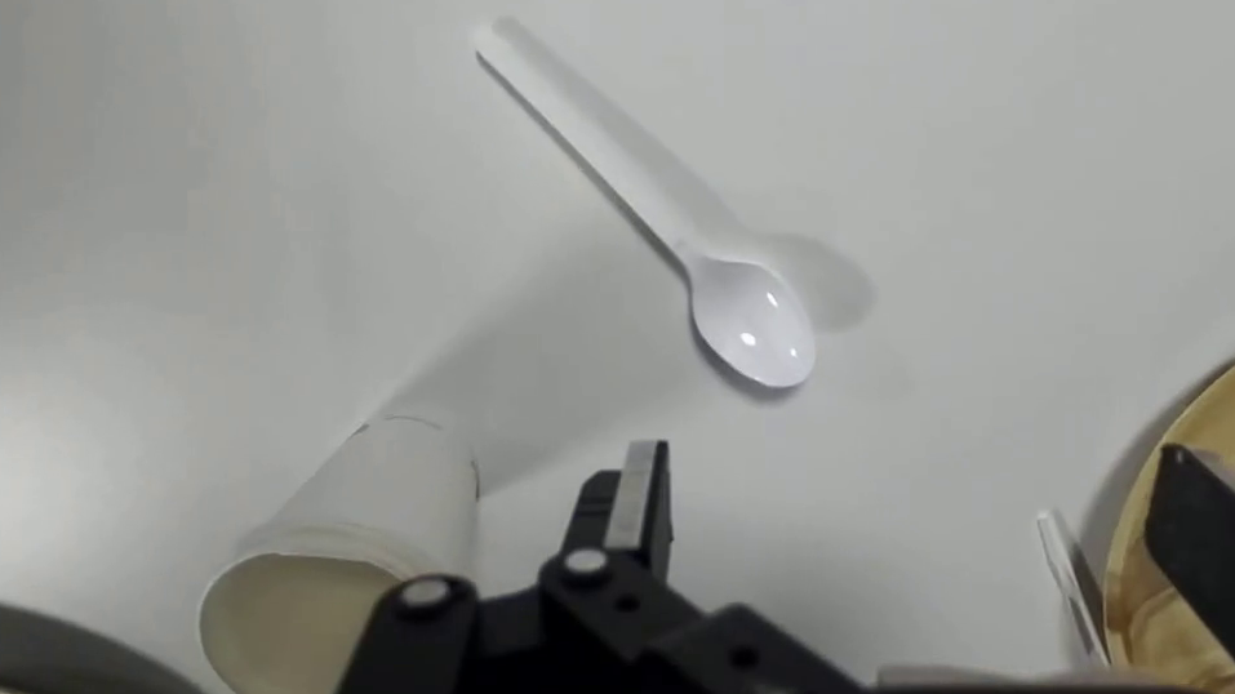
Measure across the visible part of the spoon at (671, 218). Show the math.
True size ≈ 16.1 cm
Endpoints: (514, 21), (801, 381)
Size in pixels = √((801 − 514)² + (381 − 21)²) = 460 px
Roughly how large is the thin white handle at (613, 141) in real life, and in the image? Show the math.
True size ≈ 9.9 cm
Endpoints: (493, 22), (699, 227)
Size in pixels = √((699 − 493)² + (227 − 22)²) = 291 px
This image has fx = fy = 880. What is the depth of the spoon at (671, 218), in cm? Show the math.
Distance from the camera = focal length × true size / size in pixels = 880 × 16.1 / 460 = 30.8 cm
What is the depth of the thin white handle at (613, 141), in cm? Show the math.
Distance from the camera = focal length × true size / size in pixels = 880 × 9.9 / 291 = 29.9 cm
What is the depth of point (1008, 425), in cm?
37.4
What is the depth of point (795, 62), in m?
0.31
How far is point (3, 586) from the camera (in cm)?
38.9
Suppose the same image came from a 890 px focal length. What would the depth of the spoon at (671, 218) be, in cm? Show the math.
Distance from the camera = focal length × true size / size in pixels = 890 × 16.1 / 460 = 31.2 cm
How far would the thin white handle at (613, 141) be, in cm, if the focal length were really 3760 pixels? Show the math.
Distance from the camera = focal length × true size / size in pixels = 3760 × 9.9 / 291 = 127.9 cm
